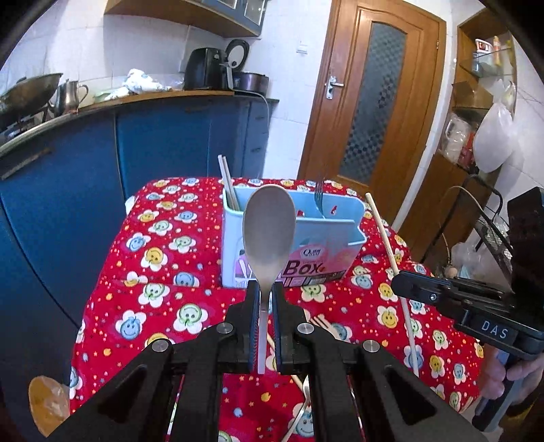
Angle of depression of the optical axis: 34°
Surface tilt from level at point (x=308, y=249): 86°
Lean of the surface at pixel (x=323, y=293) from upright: 90°
